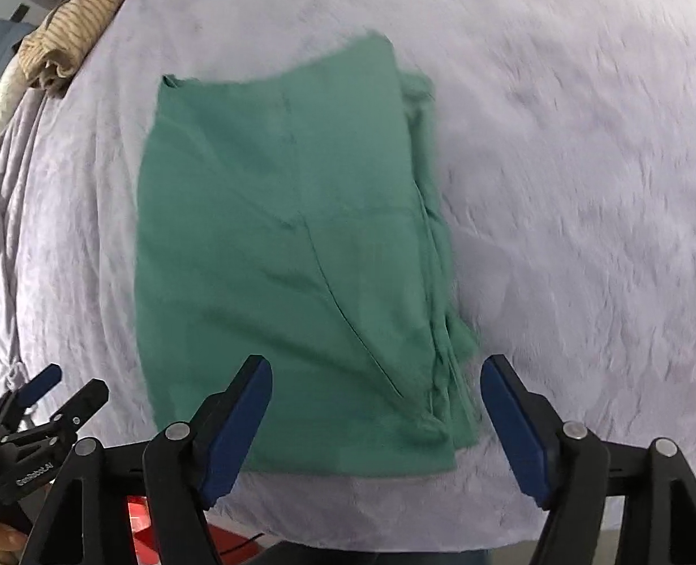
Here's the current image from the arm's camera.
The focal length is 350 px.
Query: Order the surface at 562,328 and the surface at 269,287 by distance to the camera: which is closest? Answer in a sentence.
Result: Of the surface at 269,287 and the surface at 562,328, the one nearer the lens is the surface at 562,328.
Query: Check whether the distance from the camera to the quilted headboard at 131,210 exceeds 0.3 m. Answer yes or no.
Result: I'd need a view that shows the quilted headboard, and this one doesn't.
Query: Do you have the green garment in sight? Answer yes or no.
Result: yes
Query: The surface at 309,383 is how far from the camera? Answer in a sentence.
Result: Measured from the camera, the surface at 309,383 is 0.222 m away.
